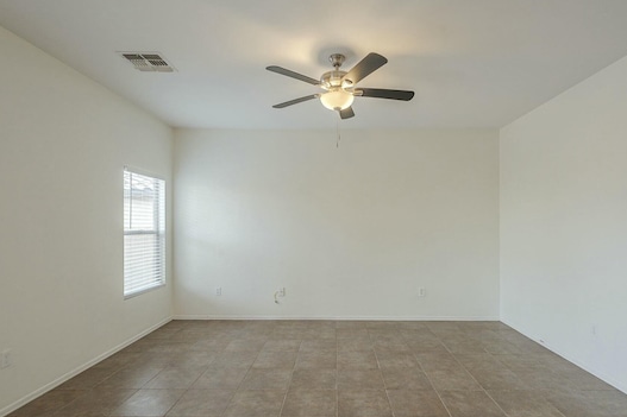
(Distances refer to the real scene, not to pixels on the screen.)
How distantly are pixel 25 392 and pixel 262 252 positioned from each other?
269cm

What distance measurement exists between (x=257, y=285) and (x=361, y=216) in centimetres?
184

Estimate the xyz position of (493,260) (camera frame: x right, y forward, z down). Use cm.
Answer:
(268, 431, 79)

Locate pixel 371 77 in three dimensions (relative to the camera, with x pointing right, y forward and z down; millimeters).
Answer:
(570, 2957, -1231)

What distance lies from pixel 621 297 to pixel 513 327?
5.85ft

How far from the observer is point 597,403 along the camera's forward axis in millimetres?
2157

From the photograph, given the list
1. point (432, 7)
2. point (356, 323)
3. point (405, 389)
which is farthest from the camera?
point (356, 323)

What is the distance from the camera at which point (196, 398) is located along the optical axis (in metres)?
2.51

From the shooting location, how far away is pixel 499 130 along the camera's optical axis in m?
4.40

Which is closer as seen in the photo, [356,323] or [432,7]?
[432,7]

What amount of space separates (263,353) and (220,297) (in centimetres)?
152

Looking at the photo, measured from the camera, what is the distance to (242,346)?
3579mm

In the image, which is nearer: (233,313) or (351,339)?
(351,339)

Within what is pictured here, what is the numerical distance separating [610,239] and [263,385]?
3344 mm

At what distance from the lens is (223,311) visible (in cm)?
461

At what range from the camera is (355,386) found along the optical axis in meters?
2.57

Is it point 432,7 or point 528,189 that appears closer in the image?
point 432,7

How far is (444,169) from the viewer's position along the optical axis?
4464mm

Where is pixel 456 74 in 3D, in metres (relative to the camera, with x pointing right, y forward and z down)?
(1.33, 2.80, -1.23)

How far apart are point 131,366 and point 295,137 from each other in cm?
341

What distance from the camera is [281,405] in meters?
2.34

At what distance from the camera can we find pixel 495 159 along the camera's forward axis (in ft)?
14.4

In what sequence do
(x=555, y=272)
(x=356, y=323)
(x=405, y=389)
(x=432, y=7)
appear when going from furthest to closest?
(x=356, y=323) > (x=555, y=272) > (x=405, y=389) > (x=432, y=7)
